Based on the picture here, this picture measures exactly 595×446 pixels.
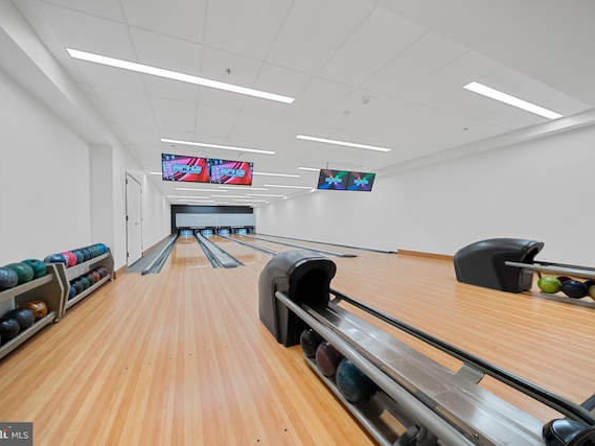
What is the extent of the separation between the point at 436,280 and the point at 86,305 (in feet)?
17.3

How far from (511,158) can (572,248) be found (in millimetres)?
2059

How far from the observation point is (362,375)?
1352mm

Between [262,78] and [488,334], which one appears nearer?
[488,334]

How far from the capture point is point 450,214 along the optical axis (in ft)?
21.3

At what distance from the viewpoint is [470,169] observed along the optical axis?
239 inches

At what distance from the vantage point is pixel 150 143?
16.6 feet

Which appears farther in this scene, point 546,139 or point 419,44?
point 546,139

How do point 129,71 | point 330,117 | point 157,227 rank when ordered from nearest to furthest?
point 129,71 < point 330,117 < point 157,227

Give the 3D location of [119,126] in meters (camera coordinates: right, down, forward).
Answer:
(-3.10, -1.67, 4.18)

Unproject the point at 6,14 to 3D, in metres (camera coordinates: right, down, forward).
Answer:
(-2.20, -1.58, 1.80)

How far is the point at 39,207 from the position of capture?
266cm

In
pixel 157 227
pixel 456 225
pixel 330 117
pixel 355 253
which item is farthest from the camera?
pixel 157 227

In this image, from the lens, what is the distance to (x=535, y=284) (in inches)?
160

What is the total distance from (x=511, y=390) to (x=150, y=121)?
527 centimetres

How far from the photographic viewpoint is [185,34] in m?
2.20

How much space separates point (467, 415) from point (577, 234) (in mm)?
5582

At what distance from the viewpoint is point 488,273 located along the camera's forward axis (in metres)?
3.81

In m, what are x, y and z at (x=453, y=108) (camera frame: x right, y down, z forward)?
(2.38, -1.76, 3.75)

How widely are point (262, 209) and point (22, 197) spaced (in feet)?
56.6

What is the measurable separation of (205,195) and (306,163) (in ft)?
27.1

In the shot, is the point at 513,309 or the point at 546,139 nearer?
the point at 513,309

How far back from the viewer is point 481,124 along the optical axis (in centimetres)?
448
